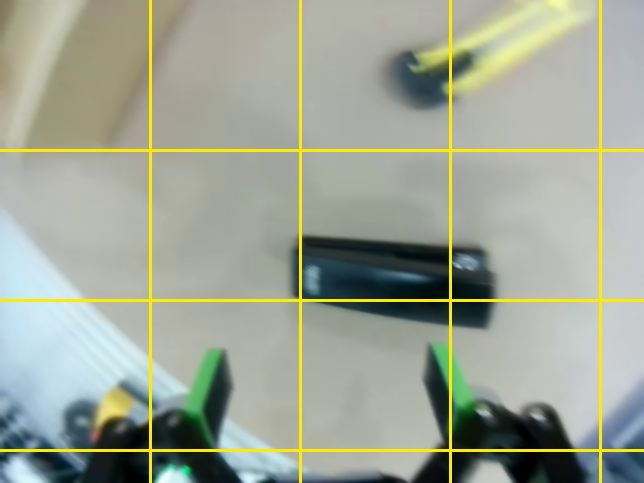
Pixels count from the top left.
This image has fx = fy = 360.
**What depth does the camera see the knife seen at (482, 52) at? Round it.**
I'd estimate 18 cm.

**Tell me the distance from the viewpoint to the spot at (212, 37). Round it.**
Its depth is about 21 cm.

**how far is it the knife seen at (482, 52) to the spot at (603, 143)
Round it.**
Roughly 10 cm.

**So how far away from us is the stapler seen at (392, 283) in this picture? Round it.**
It's about 19 cm away.

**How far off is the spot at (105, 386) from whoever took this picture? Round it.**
Roughly 48 cm from the viewpoint.

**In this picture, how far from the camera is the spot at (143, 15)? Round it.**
The depth is 18 cm.

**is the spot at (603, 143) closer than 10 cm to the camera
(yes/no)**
no

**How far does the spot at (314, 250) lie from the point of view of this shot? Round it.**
21 cm or so.

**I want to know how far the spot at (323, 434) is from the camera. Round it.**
About 28 cm.

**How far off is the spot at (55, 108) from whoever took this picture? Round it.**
Maybe 16 cm.

